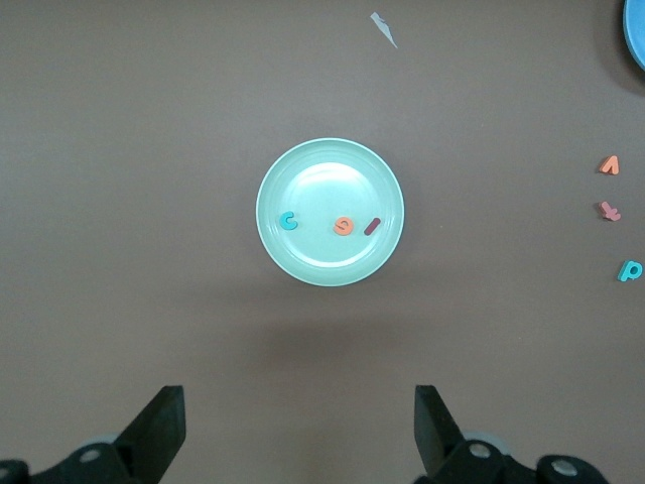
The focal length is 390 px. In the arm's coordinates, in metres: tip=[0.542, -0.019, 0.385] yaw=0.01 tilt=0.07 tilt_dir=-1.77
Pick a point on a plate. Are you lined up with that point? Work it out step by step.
Plate: pixel (330, 199)
Spot straight below the gripper: (322, 247)
Error right in the image ≈ 0.012 m
Error up in the image ≈ 0.066 m
Image right, in the arm's axes = (cos(yaw), sin(yaw)) = (cos(0.01), sin(0.01)) = (1.000, 0.010)
Image up, in the arm's axes = (-sin(yaw), cos(yaw)) = (-0.010, 1.000)
Move = error right × image right + error up × image up = 0.012 × (1.000, 0.010) + 0.066 × (-0.010, 1.000) = (0.011, 0.066) m
New position = tip + move = (0.542, -0.019) + (0.011, 0.066) = (0.553, 0.047) m
Distance to move = √(0.011² + 0.066²) = 0.067 m
Lined up (within 0.02 m)? 0.067 ≥ 0.02, so no
